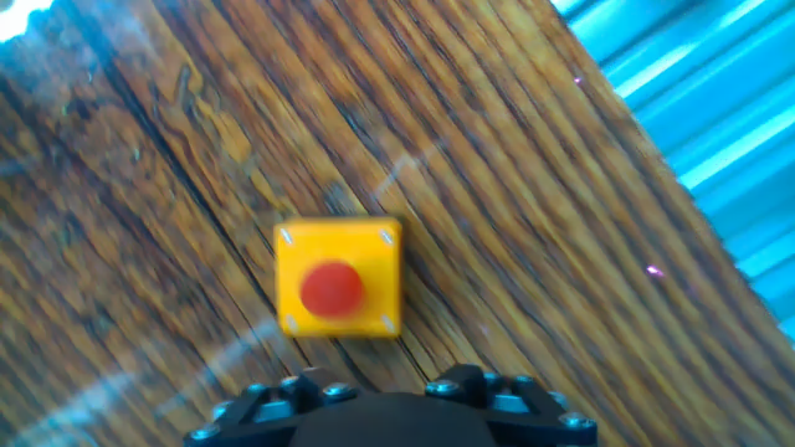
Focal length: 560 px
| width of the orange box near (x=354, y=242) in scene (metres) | 0.081 |
